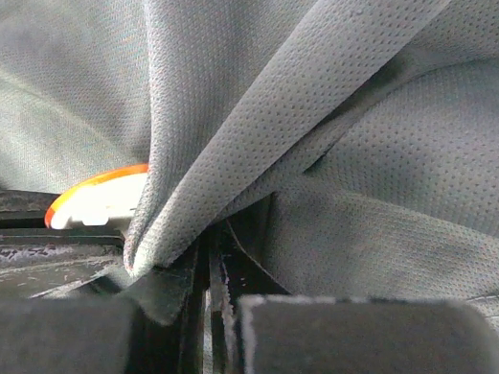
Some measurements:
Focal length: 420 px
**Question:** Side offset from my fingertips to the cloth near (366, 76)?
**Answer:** Right: 33 mm

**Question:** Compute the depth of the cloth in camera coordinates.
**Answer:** 84 mm

